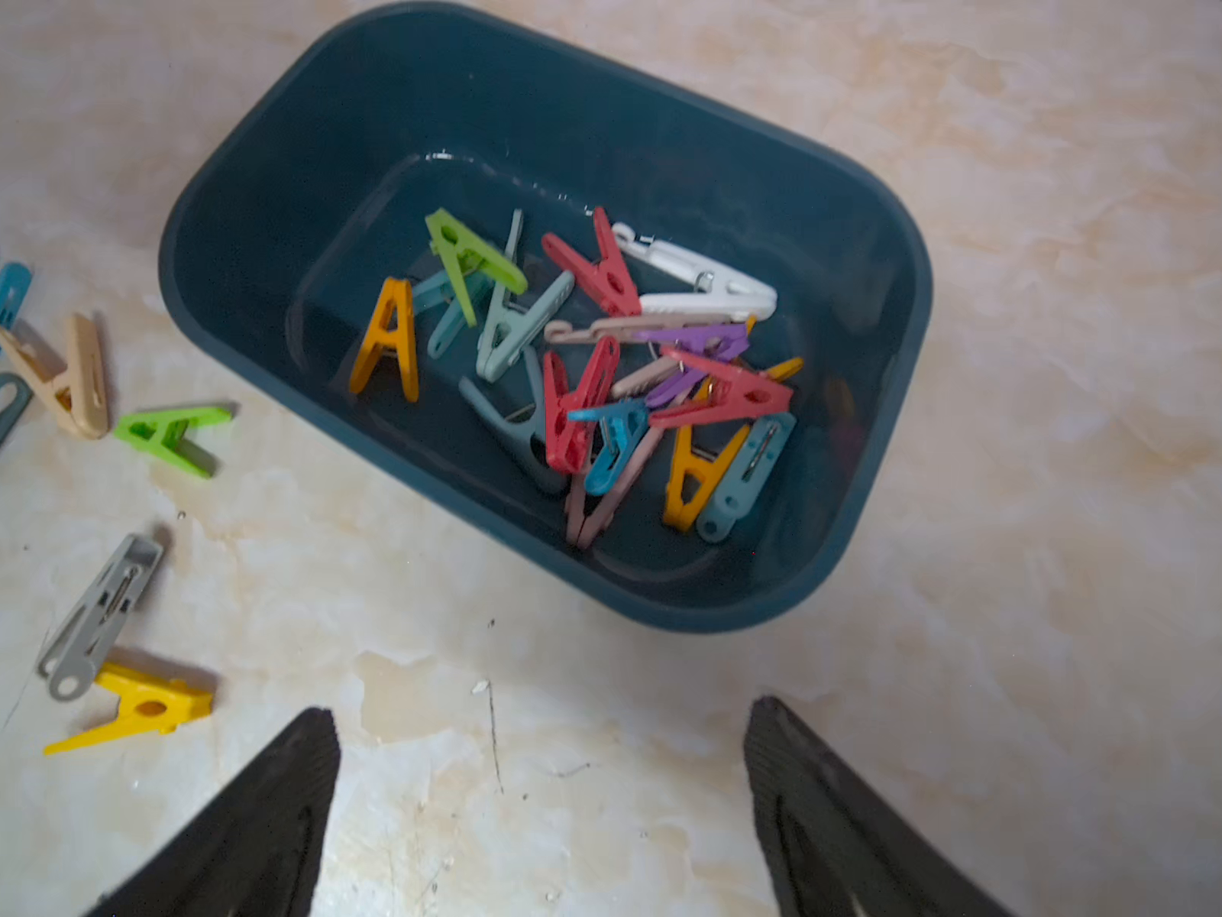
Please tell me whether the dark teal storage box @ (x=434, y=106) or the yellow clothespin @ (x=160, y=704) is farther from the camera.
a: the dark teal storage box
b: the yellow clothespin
a

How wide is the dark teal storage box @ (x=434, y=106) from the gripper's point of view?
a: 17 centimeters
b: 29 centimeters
a

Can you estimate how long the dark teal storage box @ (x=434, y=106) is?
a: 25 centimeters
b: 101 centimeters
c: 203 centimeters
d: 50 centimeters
a

